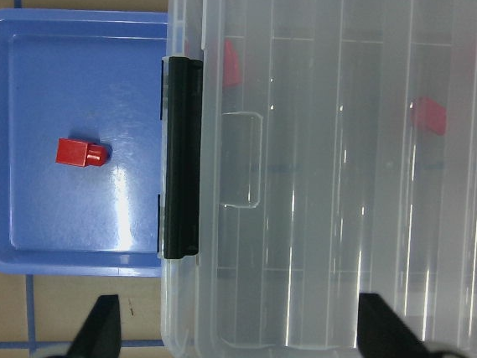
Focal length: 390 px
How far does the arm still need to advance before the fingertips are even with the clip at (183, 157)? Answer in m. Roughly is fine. Around 0.19m to go.
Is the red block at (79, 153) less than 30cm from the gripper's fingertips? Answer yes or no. no
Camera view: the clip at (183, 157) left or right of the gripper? For the clip at (183, 157), it's left.
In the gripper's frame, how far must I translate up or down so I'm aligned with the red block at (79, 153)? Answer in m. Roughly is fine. The gripper should go 0.03m up.
